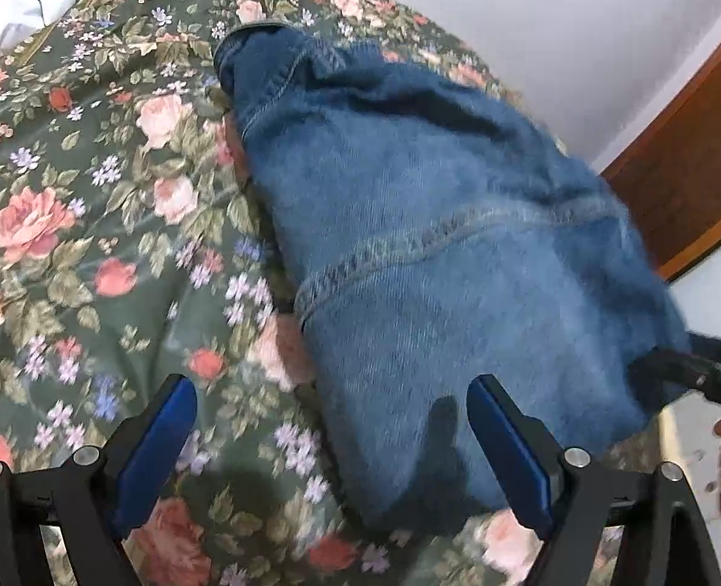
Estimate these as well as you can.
Q1. distance from camera to the floral bedspread at 25,264 (centimeters)? Use a full sentence.
A1. The floral bedspread at 25,264 appears at a camera distance of 16.7 centimetres.

Q2. I'd like to know how much farther pixel 104,15 is than pixel 167,558 from where the camera is. Give it in centimeters. Use a full sentence.
A2. The depth gap between pixel 167,558 and the farther pixel 104,15 is 12.4 centimetres.

Q3. Determine whether the folded blue jeans at 428,264 is located at a distance greater than 30 centimetres from the camera.
A3. no

Q4. how far away is pixel 58,54 from the floral bedspread at 25,264
Give it in centimeters. Use a full sentence.
A4. The real-world distance between the floral bedspread at 25,264 and pixel 58,54 is approximately 24.1 centimetres.

Q5. how far is pixel 104,15 from the folded blue jeans at 428,264 in real life
Give it in centimeters. Use a full sentence.
A5. The direct distance between the folded blue jeans at 428,264 and pixel 104,15 works out to 43.4 centimetres.

Q6. From the camera's point of view, how much farther is pixel 230,124 than pixel 85,320 (centimeters)? Use a full sentence.
A6. The distance from the camera to pixel 230,124 exceeds that to pixel 85,320 by 7.3 centimetres.

